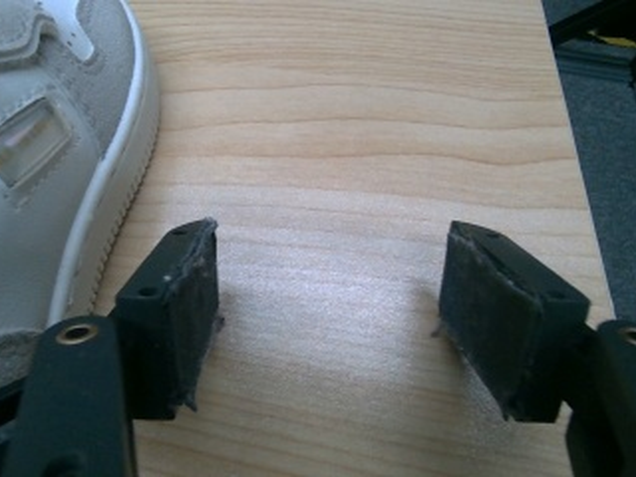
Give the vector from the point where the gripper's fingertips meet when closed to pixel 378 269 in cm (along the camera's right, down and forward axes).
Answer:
(1.3, -0.1, 0.1)

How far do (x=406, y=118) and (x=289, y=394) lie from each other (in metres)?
0.092

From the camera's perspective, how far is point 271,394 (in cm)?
9.7

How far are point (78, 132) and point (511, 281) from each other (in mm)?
92

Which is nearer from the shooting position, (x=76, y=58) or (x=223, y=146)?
(x=76, y=58)

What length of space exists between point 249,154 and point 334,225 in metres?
0.035

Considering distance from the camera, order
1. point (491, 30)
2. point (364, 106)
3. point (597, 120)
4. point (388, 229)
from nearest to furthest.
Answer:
point (388, 229) → point (364, 106) → point (491, 30) → point (597, 120)

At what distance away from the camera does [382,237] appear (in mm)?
118

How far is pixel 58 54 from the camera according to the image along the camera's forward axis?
92 mm

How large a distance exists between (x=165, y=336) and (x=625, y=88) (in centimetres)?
94.5

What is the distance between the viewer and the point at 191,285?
0.249ft

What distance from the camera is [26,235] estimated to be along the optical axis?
2.95 inches

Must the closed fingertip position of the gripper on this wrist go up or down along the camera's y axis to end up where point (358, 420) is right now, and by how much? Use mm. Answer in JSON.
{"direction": "down", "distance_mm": 32}

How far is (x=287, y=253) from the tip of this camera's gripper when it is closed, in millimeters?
12

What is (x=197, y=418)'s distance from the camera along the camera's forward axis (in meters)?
0.093

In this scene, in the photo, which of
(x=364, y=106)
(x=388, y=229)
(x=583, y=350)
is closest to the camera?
(x=583, y=350)

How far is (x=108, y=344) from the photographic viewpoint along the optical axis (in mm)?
59

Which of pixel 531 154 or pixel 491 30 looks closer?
pixel 531 154

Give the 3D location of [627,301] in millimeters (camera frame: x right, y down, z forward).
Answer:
(411, 84, 594)

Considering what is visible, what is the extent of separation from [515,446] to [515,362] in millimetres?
35

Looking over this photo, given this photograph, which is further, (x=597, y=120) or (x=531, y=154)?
(x=597, y=120)

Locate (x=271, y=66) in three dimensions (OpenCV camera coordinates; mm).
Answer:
(-16, -59, 148)

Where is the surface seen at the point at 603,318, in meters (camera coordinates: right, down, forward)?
(0.069, 0.020, 0.109)

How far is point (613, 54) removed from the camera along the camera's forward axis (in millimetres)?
818

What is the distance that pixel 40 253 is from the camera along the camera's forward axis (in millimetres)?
78

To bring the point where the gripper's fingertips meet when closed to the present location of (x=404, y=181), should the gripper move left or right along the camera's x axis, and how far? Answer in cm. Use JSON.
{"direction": "right", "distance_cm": 2.2}

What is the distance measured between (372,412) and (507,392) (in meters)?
0.033
